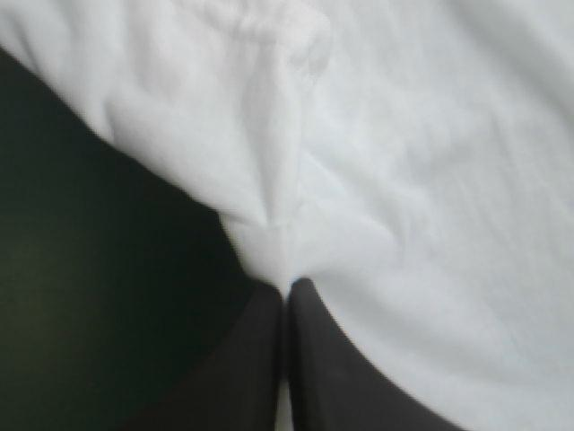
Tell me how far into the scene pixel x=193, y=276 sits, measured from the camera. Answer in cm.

Depth: 19.1 centimeters.

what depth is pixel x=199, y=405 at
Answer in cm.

About 6.4 centimeters.

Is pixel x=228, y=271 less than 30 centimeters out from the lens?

yes

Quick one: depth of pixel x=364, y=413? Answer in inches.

Close to 2.4 inches.

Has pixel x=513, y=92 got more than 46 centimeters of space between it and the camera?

no

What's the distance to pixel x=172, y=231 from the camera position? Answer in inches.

Estimated at 7.4 inches.

